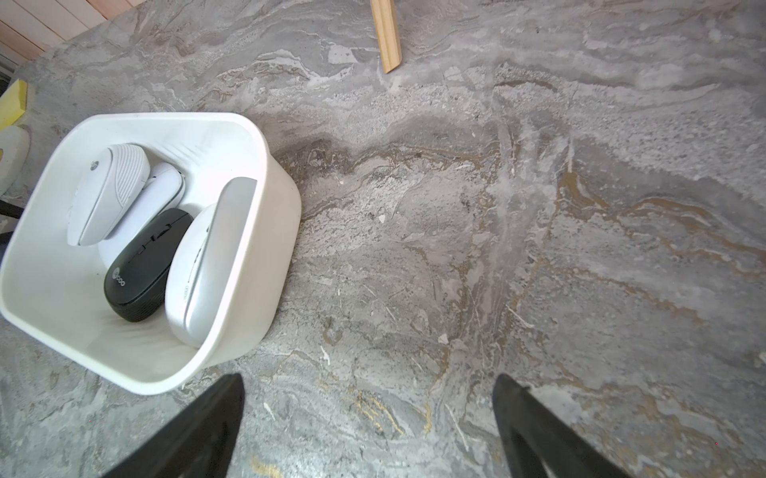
**Question:** fingers -> the white mouse at (113,183): lateral, vertical, depth?
**Answer:** Left by 22.0 cm / up by 2.3 cm / forward by 16.0 cm

**Question:** What's the z-distance of the white storage box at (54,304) from the camera?
**Answer:** 21.5 cm

**Question:** State the distance between the gripper fingertips and the black mouse at (137,274).
**Answer:** 23.1 cm

**Question:** Would you say the white storage box is left or right of the gripper?
**Answer:** Left

